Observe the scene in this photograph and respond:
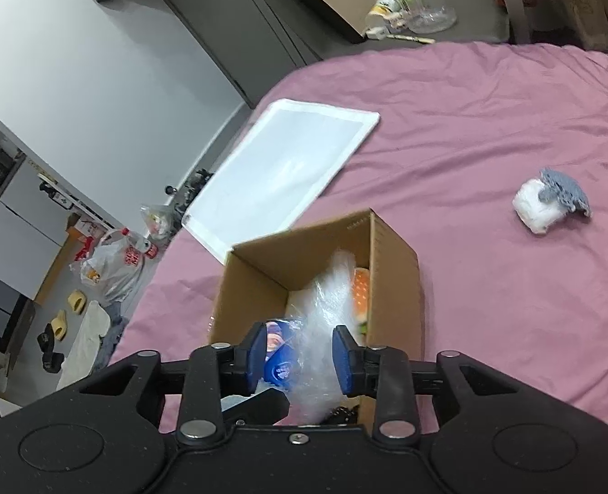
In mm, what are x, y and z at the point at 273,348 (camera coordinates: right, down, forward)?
(-29, 98, 317)

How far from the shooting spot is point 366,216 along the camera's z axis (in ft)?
0.83

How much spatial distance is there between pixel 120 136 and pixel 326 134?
1.16 metres

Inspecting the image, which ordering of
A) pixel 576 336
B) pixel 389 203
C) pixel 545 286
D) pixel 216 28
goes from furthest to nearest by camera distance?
pixel 216 28, pixel 389 203, pixel 545 286, pixel 576 336

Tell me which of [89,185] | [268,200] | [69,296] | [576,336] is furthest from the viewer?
[69,296]

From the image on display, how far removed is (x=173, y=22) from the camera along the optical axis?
1283 millimetres

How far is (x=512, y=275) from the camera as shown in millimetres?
256

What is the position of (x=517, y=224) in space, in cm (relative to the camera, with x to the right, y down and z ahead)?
(20.3, -2.1, 27.5)

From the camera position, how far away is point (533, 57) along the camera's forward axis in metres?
0.35

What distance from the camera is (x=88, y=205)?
1.27 m

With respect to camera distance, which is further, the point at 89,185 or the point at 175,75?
the point at 175,75

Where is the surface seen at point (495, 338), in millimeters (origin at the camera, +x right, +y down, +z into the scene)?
(157, 74, 239)

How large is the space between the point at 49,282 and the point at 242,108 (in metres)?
1.87

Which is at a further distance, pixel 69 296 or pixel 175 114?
pixel 69 296

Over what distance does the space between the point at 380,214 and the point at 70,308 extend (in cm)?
200.8

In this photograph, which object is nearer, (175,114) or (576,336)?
(576,336)

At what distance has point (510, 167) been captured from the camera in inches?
12.14

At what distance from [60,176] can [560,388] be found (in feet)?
5.05

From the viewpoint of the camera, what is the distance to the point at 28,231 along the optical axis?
184.5 cm

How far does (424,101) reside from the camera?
43.5 cm

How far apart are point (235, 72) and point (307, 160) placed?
53.79 inches

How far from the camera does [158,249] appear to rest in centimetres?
141.3

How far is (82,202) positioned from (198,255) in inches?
43.98
